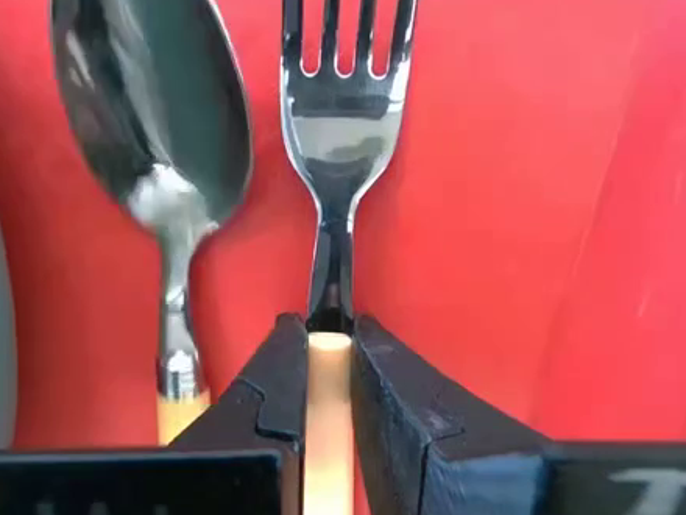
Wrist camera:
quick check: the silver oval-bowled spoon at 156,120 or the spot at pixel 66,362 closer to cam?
silver oval-bowled spoon at 156,120
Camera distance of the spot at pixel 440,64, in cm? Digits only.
9.5
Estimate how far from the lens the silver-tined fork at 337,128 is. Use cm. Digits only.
9.3
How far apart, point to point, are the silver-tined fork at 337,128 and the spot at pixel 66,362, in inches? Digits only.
3.4
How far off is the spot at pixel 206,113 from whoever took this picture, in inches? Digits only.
3.4
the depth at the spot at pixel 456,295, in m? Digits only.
0.106
